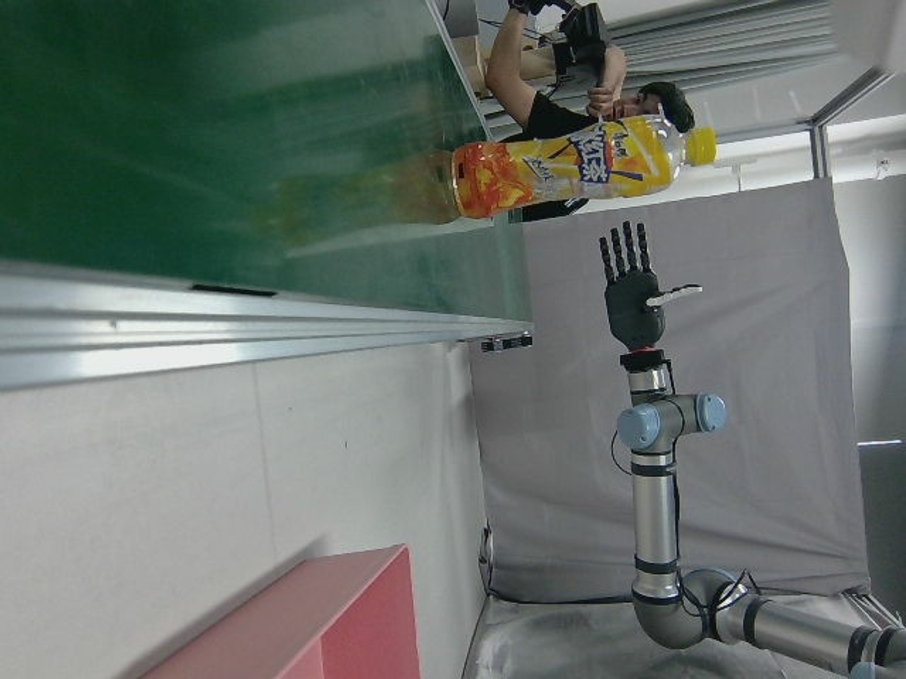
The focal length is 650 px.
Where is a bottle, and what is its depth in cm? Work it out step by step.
Location: (630, 156)
Opposite edges: (579, 131), (590, 197)
Span in the image = sqrt((590 - 579)^2 + (197 - 131)^2) = 67 px
Actual span: about 5.8 cm
Distance = focal length * actual span / span in the image = 650 * 5.8 / 67 = 56.3 cm
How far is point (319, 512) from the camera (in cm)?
70.1
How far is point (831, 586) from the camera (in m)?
1.592
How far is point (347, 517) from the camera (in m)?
0.781
